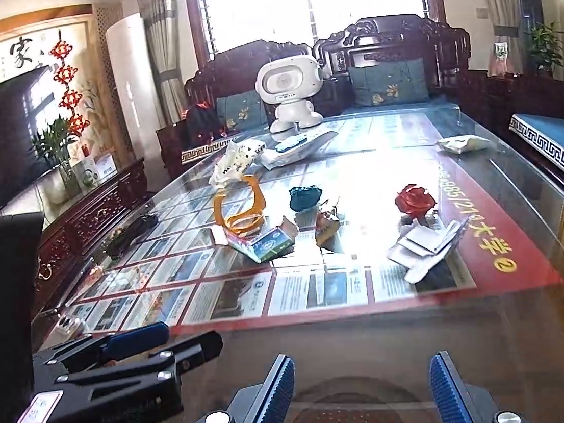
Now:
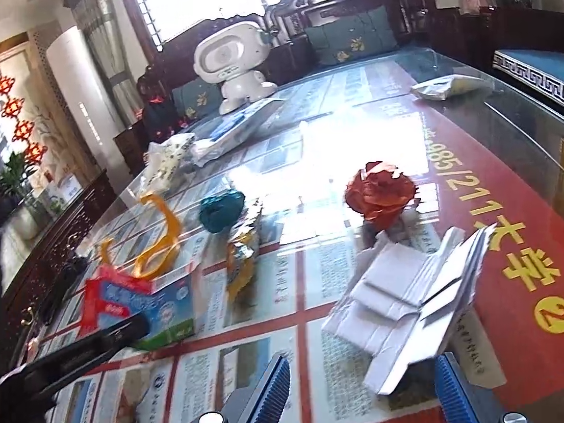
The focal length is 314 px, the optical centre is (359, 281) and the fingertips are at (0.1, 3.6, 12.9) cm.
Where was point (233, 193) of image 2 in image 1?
[316, 188]
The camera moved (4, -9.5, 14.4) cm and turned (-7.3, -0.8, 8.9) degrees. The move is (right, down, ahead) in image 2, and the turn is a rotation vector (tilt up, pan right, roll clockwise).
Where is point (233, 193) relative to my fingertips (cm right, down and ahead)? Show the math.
Same point in image 1: (316, 188)
Lens distortion: too large to triangulate
Depth by eye ≈ 28.2 cm
Right of the camera ≈ -12.3 cm
Down from the camera ≈ -8.6 cm
Offset = (right, down, depth) − fingertips = (-12.3, -8.6, 28.2) − (0.1, 3.6, 12.9) = (-12.4, -12.2, 15.3) cm
Between the fingers? no
